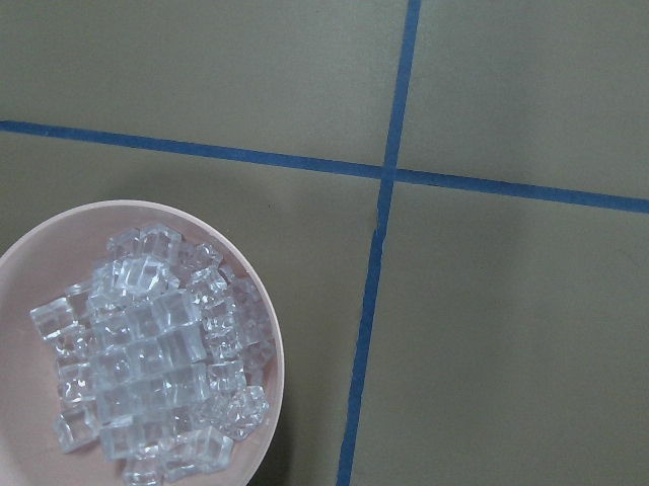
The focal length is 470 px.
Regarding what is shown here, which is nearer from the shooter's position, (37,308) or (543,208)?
(37,308)

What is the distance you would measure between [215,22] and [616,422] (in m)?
0.441

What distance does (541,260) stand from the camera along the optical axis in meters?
0.352

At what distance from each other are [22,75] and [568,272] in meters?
0.480

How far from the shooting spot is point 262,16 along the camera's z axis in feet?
1.281

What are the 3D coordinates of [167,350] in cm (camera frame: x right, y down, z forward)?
(-10.5, 7.3, 31.3)

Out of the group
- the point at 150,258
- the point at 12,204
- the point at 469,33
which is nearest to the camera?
the point at 150,258

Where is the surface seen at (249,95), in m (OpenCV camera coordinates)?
(-0.062, -0.120, 0.385)

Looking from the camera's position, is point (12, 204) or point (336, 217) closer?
point (336, 217)

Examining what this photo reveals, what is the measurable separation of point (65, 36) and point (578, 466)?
21.16 inches

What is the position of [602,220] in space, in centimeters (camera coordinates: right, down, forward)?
(20.7, -1.6, 35.0)

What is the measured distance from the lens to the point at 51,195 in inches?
15.56

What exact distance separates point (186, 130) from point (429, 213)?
0.688 ft

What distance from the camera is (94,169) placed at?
39.3 centimetres

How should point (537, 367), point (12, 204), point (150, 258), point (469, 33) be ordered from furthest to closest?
point (12, 204) > point (469, 33) > point (537, 367) > point (150, 258)

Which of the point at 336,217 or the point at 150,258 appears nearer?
the point at 150,258

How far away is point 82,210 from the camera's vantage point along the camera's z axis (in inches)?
11.21

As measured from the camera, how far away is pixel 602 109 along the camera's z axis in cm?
35.7

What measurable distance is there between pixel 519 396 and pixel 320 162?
0.232m

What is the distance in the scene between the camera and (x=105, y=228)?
12.22 inches

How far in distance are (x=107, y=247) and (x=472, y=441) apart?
11.69 inches

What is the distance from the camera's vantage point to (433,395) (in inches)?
13.82

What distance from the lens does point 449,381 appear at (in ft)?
1.151
